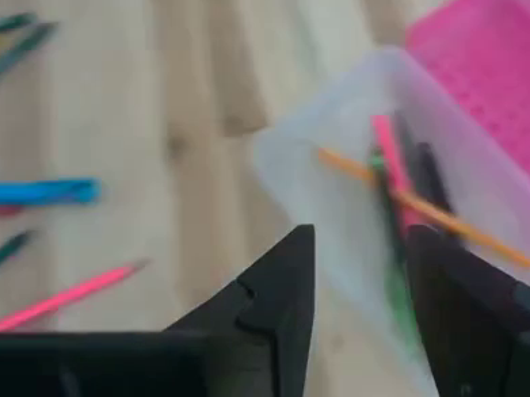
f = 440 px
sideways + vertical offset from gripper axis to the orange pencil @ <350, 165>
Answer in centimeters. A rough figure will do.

1 centimeter to the right; 5 centimeters down

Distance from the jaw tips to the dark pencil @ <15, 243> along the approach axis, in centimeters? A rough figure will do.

17 centimeters

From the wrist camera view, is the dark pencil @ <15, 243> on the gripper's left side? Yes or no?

yes

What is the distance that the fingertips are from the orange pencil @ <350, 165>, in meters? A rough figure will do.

0.21 meters

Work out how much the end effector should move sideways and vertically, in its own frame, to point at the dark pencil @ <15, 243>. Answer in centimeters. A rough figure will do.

23 centimeters left; 10 centimeters down

